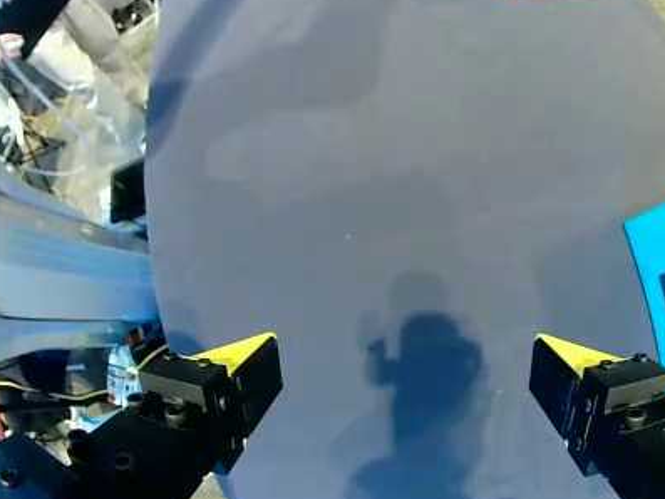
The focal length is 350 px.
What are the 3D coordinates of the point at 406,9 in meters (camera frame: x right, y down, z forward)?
(0.097, -0.369, 0.443)

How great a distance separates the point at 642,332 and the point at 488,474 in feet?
0.888

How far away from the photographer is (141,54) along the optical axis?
1.689m

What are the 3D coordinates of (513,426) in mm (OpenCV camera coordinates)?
(203, 221, 347)

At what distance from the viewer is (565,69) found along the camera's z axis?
0.373 m

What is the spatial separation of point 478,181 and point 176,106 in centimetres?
48.8

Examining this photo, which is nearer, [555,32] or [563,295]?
[563,295]

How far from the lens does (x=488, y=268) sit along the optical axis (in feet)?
1.236

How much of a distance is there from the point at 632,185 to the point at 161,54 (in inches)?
32.61

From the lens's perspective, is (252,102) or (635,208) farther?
(252,102)

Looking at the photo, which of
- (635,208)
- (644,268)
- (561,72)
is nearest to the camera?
(644,268)

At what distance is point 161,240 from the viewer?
49.1 centimetres

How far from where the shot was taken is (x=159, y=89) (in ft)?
1.770

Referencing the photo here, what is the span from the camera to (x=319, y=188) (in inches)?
17.23

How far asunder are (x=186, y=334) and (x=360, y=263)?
0.883 ft

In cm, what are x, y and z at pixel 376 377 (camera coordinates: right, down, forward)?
(4.6, 15.1, 39.4)

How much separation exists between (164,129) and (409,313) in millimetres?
474

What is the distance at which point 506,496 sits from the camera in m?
0.334

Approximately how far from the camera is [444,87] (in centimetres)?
41.3

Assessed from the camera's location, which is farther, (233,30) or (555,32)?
(233,30)

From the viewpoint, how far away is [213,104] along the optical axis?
49.9 cm

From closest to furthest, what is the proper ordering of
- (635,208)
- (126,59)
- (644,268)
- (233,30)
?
(644,268) → (635,208) → (233,30) → (126,59)

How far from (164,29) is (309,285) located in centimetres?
60.6
